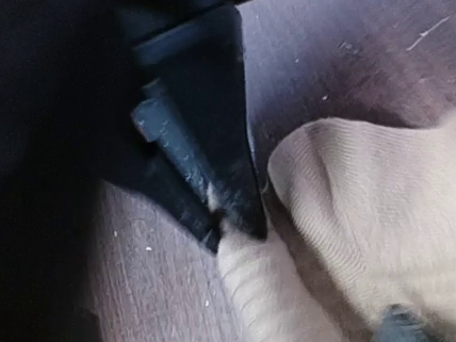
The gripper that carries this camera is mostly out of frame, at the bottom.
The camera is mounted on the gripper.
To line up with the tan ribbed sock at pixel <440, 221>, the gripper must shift right.
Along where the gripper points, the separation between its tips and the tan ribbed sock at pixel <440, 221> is 1.2 centimeters.
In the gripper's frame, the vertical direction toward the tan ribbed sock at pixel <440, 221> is up.
